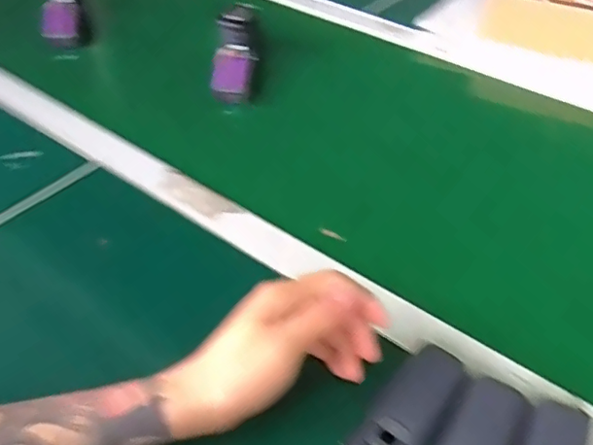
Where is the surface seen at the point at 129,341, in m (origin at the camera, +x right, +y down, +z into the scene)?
(-0.188, 0.134, 0.666)

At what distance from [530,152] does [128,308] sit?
62.4cm

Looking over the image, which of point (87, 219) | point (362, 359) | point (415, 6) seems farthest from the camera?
point (415, 6)

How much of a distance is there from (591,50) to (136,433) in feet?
2.35

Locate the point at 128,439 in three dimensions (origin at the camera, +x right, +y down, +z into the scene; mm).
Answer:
(-100, 130, 355)

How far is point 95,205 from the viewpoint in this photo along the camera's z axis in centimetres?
52.7

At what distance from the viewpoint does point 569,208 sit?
875 mm

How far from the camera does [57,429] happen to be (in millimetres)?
345

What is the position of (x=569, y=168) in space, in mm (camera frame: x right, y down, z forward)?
(419, -83, 857)

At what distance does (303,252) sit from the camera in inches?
22.39

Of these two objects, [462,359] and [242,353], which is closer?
[242,353]

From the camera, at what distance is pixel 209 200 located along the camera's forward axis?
55.9cm

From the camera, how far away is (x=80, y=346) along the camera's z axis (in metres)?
0.64

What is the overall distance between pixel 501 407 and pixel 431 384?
0.05 meters

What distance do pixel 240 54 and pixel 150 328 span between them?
0.35m

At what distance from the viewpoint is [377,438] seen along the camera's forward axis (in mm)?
371

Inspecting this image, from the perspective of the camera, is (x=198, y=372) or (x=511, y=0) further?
(x=511, y=0)

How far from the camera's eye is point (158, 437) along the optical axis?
14.28 inches

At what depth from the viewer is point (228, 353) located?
0.36 m

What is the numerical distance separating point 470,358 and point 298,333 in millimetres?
133

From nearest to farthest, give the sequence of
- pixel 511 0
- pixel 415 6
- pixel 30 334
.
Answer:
pixel 30 334 < pixel 511 0 < pixel 415 6

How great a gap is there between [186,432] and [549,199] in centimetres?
71.4

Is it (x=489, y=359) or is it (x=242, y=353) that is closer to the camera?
(x=242, y=353)
